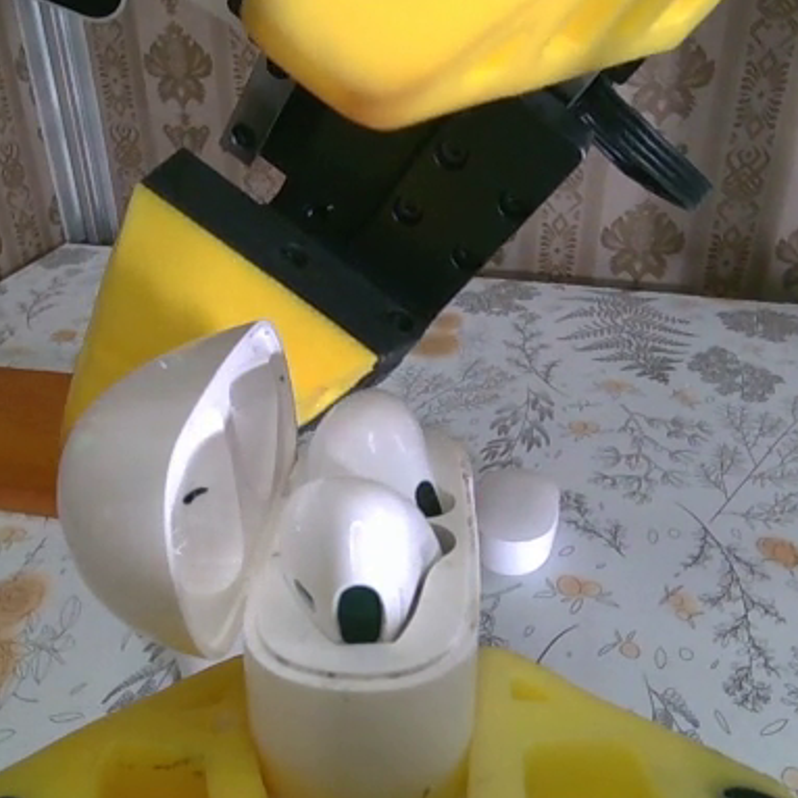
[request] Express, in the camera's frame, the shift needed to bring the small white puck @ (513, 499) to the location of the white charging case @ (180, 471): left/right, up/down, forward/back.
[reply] Left 89 millimeters, up 39 millimeters, back 322 millimeters
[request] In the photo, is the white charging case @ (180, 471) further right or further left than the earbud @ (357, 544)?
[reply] Left
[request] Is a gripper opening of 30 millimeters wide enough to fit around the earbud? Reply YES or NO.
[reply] YES
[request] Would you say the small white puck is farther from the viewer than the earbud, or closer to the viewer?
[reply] Farther
